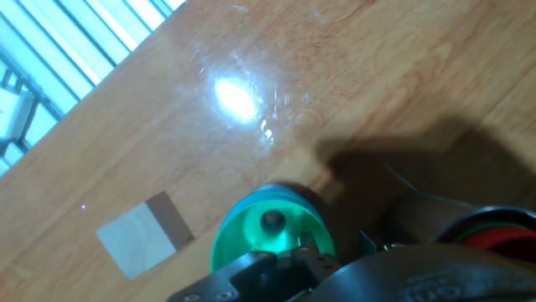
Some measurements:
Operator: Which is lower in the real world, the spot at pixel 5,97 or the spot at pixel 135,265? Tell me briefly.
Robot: The one that's lower is the spot at pixel 5,97.
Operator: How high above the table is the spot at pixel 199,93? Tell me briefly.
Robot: The spot at pixel 199,93 is 0.0 cm above the table.
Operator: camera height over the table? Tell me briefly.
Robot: The camera is 35.1 cm above the table.
